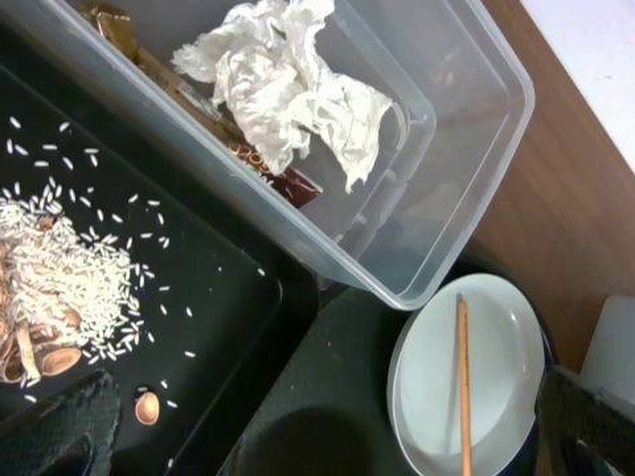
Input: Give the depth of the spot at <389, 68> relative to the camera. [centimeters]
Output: Somewhere near 34.7 cm.
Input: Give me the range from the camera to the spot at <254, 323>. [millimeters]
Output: It's about 301 mm away.
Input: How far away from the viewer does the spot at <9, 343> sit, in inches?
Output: Estimated at 9.0 in.
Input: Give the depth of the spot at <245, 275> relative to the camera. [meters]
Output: About 0.298 m from the camera.
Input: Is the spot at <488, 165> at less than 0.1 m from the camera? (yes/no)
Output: no
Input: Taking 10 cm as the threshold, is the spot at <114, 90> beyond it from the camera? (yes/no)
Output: yes
